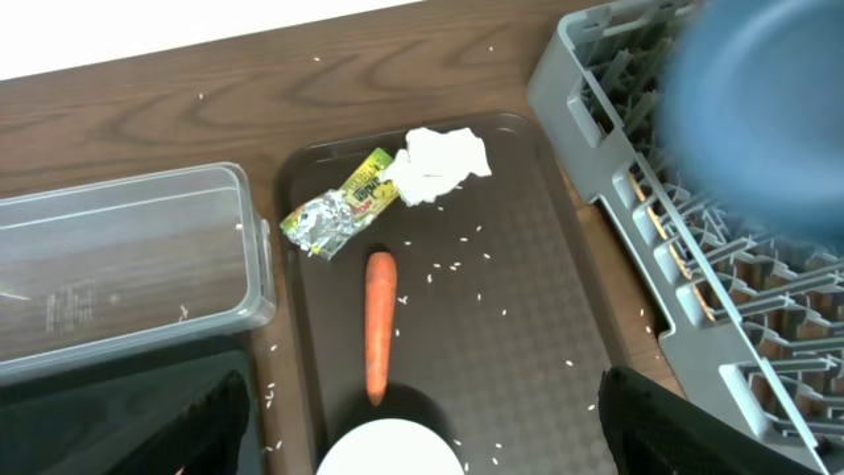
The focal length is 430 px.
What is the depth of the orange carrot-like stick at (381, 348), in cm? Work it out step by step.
Actual span ~ 13.4 cm
Edges: (381, 252), (381, 401)
Span in pixels = 401 - 252 = 149 px
Depth = focal length * actual span / span in pixels = 430 * 13.4 / 149 = 38.7 cm
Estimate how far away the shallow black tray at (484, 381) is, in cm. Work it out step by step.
Actual span ~ 30.2 cm
Edges: (296, 332), (599, 286)
Span in pixels = sqrt((599 - 296)**2 + (332 - 286)**2) = 306 px
Depth = focal length * actual span / span in pixels = 430 * 30.2 / 306 = 42.4 cm
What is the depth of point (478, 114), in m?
0.50
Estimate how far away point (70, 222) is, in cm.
36.8
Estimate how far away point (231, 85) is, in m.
0.49
